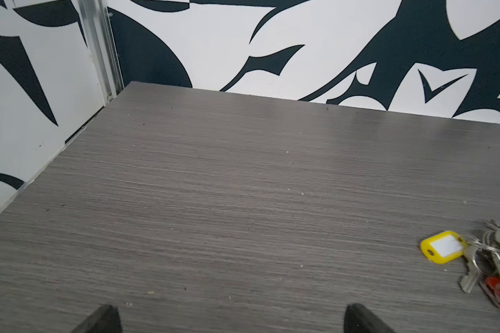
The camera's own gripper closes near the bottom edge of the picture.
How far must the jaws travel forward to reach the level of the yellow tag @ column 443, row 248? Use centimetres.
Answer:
For the fingertips to be even with the yellow tag @ column 443, row 248, the arm must advance 10.4 cm.
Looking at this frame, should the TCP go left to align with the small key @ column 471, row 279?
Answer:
No.
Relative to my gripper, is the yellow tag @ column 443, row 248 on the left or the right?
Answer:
The yellow tag @ column 443, row 248 lies to the gripper's right.
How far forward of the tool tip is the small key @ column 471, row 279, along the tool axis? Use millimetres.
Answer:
Only counting the approach direction, the small key @ column 471, row 279 is forward of the fingertip plane by 81 mm.
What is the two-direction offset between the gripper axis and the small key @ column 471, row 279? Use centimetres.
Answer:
Aligning the claw with the small key @ column 471, row 279 in the gripper frame takes 20.7 cm to the right and 7.0 cm down.
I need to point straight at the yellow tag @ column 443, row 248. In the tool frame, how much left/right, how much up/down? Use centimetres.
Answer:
The alignment correction needed for the yellow tag @ column 443, row 248 in gripper coordinates is 19.7 cm to the right and 5.9 cm down.
